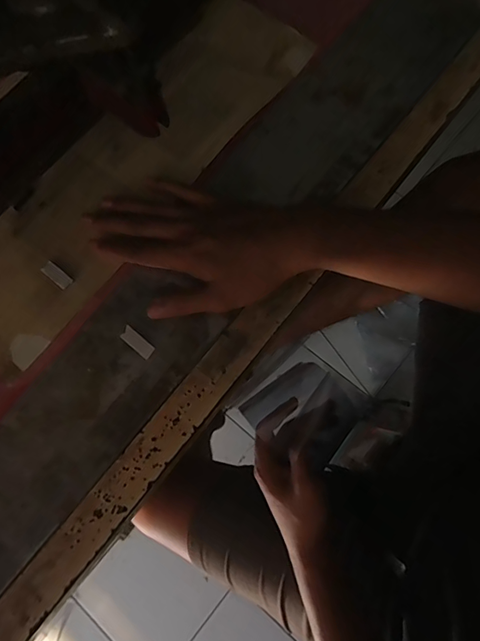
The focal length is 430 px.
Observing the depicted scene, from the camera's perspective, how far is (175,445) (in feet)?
1.118

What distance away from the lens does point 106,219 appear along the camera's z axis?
38.1 centimetres

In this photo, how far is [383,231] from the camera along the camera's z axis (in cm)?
34.5

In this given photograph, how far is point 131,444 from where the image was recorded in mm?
340

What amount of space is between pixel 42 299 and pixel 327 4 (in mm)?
431

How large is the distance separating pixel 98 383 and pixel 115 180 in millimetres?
189

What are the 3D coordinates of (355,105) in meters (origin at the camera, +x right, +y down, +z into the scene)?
(0.115, -0.214, 0.424)

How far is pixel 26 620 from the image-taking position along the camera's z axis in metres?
0.309

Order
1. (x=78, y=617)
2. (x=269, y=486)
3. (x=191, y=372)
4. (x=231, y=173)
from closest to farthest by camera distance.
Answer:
(x=191, y=372) < (x=231, y=173) < (x=269, y=486) < (x=78, y=617)

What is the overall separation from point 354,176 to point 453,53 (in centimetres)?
18.2

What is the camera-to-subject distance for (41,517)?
0.327 metres

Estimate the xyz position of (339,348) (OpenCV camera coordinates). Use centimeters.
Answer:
(28.2, 7.9, 120.8)

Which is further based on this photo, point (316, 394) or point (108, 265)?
point (316, 394)

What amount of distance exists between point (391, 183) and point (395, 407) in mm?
683

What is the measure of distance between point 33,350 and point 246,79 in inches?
13.23

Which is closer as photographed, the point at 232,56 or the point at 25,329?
the point at 25,329

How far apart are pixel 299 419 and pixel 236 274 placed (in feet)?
0.683

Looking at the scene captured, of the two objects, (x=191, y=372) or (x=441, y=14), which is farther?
(x=441, y=14)

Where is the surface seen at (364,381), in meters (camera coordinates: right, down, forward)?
(0.348, 0.170, 1.191)

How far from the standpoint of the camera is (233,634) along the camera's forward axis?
1087 mm

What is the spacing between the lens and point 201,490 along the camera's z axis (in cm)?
76.6

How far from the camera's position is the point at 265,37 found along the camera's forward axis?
0.452 m

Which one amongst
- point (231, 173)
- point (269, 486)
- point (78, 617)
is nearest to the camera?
point (231, 173)
